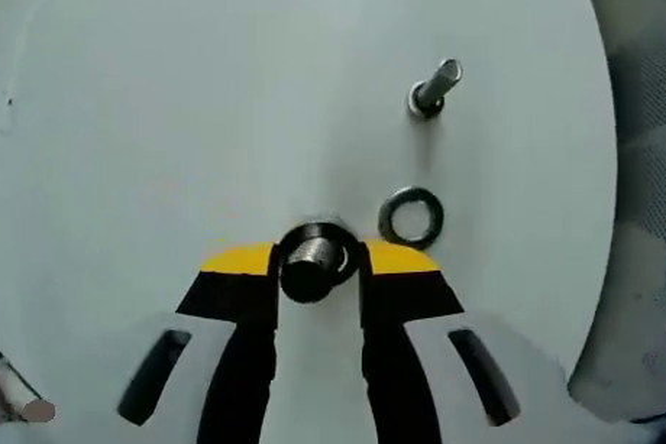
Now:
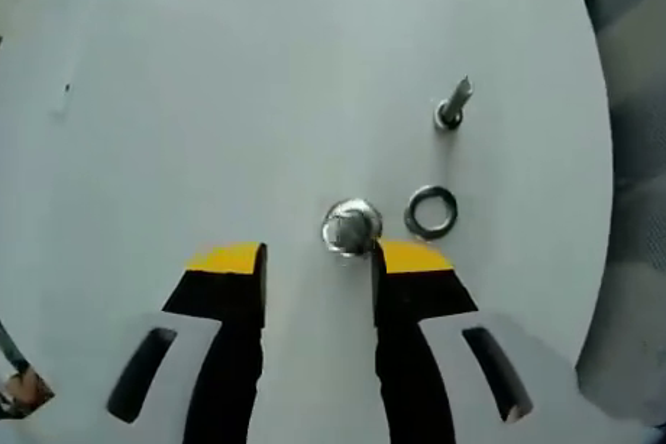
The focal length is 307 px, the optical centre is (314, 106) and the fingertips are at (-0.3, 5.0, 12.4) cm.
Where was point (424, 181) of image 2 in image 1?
[400, 180]
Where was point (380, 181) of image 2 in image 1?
[350, 183]
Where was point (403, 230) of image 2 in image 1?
[380, 239]
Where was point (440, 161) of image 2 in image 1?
[418, 153]
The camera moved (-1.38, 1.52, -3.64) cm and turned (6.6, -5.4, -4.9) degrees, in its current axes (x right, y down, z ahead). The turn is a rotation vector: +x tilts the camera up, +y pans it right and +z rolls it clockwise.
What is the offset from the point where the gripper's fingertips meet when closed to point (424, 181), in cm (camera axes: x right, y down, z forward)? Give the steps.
Match in image 1: (400, 180)
Lens distortion: small
With the camera's turn undone = (400, 180) rotated by (-6.6, 5.4, 4.9) degrees = (427, 231)
Parallax in y = 231 - 181 = 50 px
Pixels from centre = 231 - 106 = 125 px
Depth = (focal length * move down - pixels from centre * move ahead) / parallax = (307 * 1.52 - 125 * (-3.64)) / 50 = (466.64 - (-455)) / 50 = 921.64 / 50 = 18.4 cm
Right of the camera ~ 7.1 cm
Down from the camera ~ 4.8 cm
Offset = (right, down, depth) - fingertips = (7.1, 4.8, 18.4) - (-0.3, 5.0, 12.4) = (7.4, -0.2, 6.0) cm
Would the fingertips close on that exact spot? no
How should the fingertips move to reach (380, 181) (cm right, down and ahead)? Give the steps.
Match in image 1: (350, 183)
Lens distortion: small
With the camera's turn undone = (350, 183) rotated by (-6.6, 5.4, 4.9) degrees = (373, 228)
Parallax in y = 228 - 181 = 47 px
Pixels from centre = 228 - 106 = 122 px
Depth = (focal length * move down - pixels from centre * move ahead) / parallax = (307 * 1.52 - 122 * (-3.64)) / 47 = (466.64 - (-444.08)) / 47 = 910.72 / 47 = 19.4 cm
Right of the camera ~ 4.3 cm
Down from the camera ~ 4.9 cm
Offset = (right, down, depth) - fingertips = (4.3, 4.9, 19.4) - (-0.3, 5.0, 12.4) = (4.6, -0.1, 7.0) cm
Would the fingertips close on that exact spot? no
